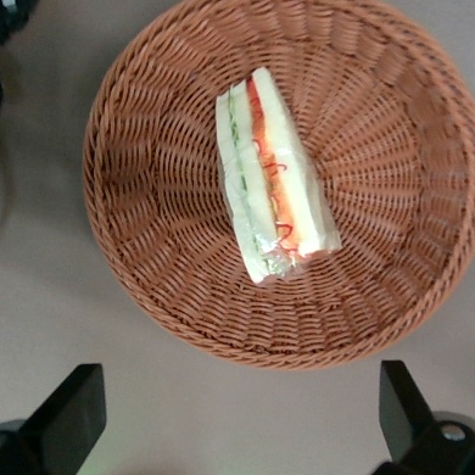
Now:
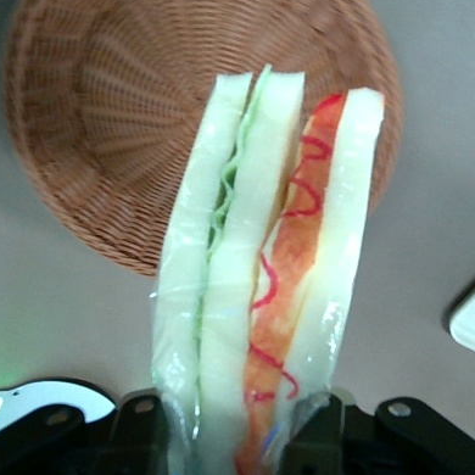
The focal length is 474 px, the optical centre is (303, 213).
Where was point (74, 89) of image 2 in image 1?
[150, 167]
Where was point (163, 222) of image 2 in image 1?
[239, 298]
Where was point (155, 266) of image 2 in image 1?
[231, 344]
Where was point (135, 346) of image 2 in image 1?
[213, 442]
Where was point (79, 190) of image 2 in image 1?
[155, 269]
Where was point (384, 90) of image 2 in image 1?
[466, 132]
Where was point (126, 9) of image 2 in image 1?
[197, 85]
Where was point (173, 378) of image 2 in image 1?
moved
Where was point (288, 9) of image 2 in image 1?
[356, 66]
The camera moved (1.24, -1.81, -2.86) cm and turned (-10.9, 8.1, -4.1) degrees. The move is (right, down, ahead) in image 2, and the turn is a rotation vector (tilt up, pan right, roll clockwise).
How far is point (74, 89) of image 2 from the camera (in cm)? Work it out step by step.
Same point in image 1: (150, 167)
Lens distortion: small
Corrected for the turn = (150, 167) rotated by (10.9, -8.1, 4.1) degrees = (71, 53)
Disparity in y = 53 - 89 = -36 px
Pixels from centre = 53 - 213 = -160 px
Depth = (focal length · move down - pixels from centre · move ahead) / disparity = (474 · (-1.81) - (-160) · (-2.86)) / (-36) = (-857.94 - 457.6) / (-36) = -1315.54 / (-36) = 36.5 cm
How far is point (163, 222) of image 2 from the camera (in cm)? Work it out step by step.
Same point in image 1: (239, 298)
Lens distortion: small
Corrected for the turn = (239, 298) rotated by (10.9, -8.1, 4.1) degrees = (168, 201)
Disparity in y = 201 - 222 = -21 px
Pixels from centre = 201 - 213 = -12 px
Depth = (focal length · move down - pixels from centre · move ahead) / disparity = (474 · (-1.81) - (-12) · (-2.86)) / (-21) = (-857.94 - 34.32) / (-21) = -892.26 / (-21) = 42.5 cm
